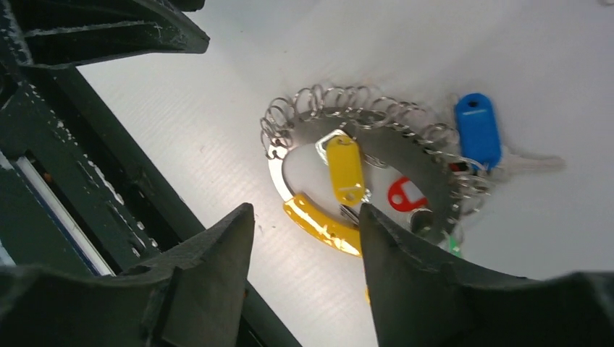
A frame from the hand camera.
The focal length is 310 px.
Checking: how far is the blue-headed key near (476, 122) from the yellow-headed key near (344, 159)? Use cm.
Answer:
Looks like 8.4 centimetres.
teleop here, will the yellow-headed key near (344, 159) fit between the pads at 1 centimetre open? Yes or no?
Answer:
no
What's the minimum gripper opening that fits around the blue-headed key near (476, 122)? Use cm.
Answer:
Something like 2.2 centimetres.
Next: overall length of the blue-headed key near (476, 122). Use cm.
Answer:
Approximately 4.5 centimetres.
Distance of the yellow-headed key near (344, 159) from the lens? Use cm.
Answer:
Estimated at 20.4 centimetres.
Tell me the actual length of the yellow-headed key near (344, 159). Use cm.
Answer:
It measures roughly 4.8 centimetres.
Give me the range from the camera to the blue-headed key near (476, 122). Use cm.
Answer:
Maybe 19.0 centimetres.
